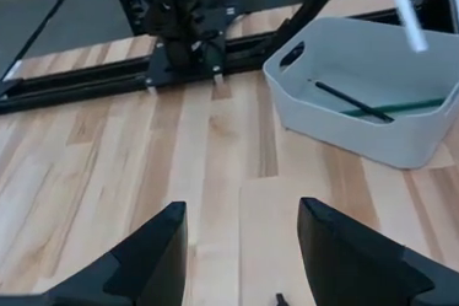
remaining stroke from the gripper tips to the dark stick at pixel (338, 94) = 40.1 cm
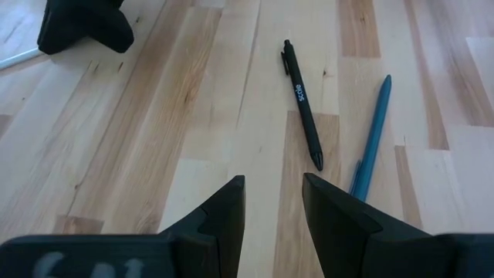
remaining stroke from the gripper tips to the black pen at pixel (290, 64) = 16.4 cm
